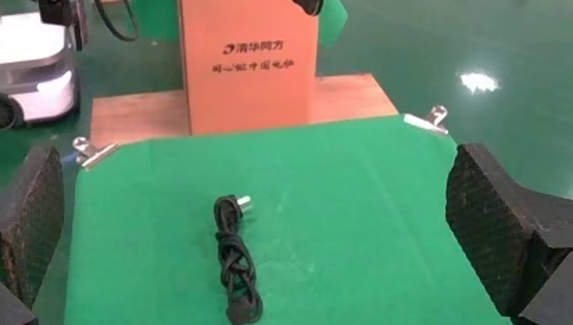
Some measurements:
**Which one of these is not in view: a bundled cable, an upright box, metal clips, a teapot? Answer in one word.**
Teapot

**is point <129, 59> closer than 260 centimetres to the camera
Reply YES or NO.**
YES

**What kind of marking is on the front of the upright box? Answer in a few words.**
Dark Chinese characters

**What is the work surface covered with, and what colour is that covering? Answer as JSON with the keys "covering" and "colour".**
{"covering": "cloth", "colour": "green"}

**I'd like to know the distance between the tall carton at pixel <249, 29> and point <283, 172>. Answer in centimeters. Number only.**
22.3

**More than 60 centimetres between the camera and the tall carton at pixel <249, 29>? Reply YES or NO.**
YES

